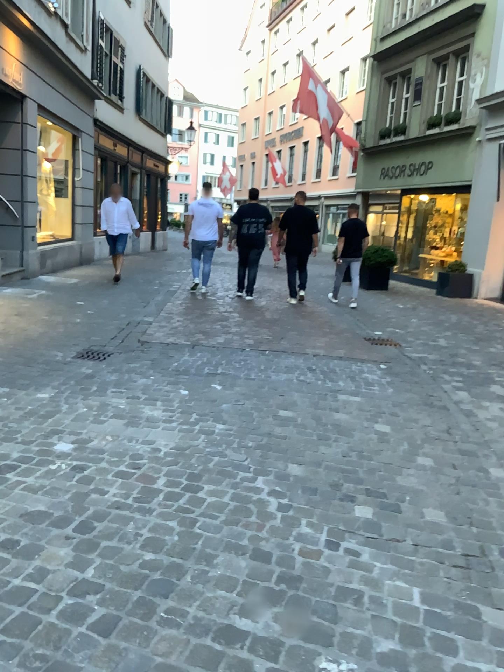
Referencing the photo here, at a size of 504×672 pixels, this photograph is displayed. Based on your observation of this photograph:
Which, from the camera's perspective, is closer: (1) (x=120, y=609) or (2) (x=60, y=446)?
(1) (x=120, y=609)

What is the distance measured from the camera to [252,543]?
2.17m

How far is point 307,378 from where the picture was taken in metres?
4.57

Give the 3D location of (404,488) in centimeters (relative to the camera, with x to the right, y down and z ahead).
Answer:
(76, 79, 279)

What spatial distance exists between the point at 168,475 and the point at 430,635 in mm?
1340

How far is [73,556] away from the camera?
78.6 inches

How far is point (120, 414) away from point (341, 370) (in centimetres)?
217

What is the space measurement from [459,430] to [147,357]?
100 inches

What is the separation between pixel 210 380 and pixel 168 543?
2193mm

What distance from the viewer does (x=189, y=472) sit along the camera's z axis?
2.72 meters

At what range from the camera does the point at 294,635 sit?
1718 mm

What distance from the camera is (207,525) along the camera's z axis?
2.27 meters

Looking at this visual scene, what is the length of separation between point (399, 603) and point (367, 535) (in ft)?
1.36

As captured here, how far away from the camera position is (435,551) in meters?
2.26

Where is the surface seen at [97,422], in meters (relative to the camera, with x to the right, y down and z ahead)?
(-0.90, 0.55, 3.28)

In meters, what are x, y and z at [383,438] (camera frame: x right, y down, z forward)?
(0.81, 0.67, 3.44)

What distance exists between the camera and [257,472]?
279cm

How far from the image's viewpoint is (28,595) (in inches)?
70.4

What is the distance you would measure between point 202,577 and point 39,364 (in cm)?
294
